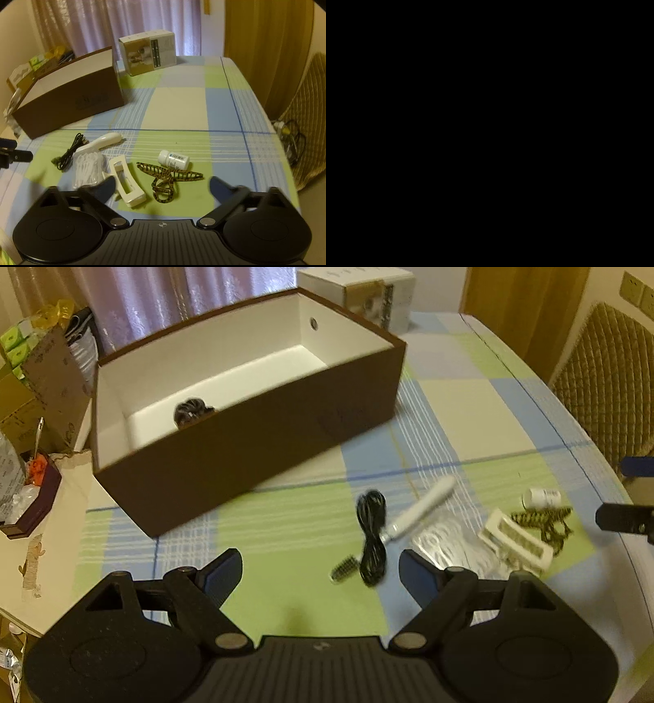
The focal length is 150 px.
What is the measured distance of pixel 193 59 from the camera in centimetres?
56.2

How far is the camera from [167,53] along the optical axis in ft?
1.580

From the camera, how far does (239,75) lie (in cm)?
45.1

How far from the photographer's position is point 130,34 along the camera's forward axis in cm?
119.3

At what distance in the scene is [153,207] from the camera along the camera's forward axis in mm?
214

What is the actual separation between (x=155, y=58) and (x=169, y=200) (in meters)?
0.467

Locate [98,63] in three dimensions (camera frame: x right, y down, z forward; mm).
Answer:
(-241, -290, 485)

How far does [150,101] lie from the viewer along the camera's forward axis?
1.278 feet

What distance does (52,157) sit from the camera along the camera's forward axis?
29.9 cm

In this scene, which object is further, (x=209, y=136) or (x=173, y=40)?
(x=173, y=40)

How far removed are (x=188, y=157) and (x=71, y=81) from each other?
0.305 metres

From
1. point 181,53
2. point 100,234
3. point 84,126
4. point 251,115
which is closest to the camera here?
point 100,234

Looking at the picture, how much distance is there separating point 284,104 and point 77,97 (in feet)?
3.346

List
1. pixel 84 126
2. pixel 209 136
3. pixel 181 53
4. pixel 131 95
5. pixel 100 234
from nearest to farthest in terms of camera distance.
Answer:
pixel 100 234
pixel 209 136
pixel 84 126
pixel 131 95
pixel 181 53

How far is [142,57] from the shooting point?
1.516ft

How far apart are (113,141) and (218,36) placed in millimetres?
707

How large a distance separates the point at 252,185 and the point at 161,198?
0.152 metres

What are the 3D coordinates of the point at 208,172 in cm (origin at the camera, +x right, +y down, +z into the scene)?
(7.6, 5.2, 24.3)

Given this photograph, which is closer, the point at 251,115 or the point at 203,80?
the point at 251,115

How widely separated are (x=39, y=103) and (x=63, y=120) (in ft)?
0.293

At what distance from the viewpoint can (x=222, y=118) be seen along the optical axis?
1.062ft

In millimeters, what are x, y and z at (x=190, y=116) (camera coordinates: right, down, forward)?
(64, -56, 338)

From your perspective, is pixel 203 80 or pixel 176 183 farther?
pixel 203 80
